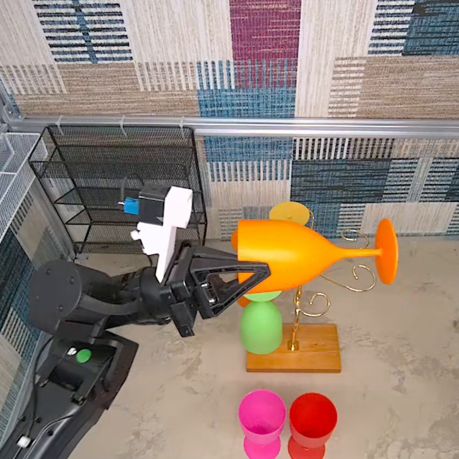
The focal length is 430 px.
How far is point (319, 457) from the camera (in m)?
0.860
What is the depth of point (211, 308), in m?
0.455
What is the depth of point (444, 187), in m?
1.153
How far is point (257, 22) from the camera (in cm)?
81.6
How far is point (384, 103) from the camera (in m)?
0.959
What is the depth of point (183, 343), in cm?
102.6
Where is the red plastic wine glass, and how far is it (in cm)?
(313, 416), 78.0 cm
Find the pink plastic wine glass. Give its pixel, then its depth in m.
(262, 413), 0.816 m
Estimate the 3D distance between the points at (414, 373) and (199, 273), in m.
0.710
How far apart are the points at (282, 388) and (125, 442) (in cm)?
34.8
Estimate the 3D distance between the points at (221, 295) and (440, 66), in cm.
76.0
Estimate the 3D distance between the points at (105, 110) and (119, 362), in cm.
71.1
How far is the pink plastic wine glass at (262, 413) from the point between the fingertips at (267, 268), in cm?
45.1
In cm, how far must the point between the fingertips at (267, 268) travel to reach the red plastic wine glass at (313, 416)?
42.7
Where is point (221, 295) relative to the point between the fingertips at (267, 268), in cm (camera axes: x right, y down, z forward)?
-5.0, 2.9, 1.6
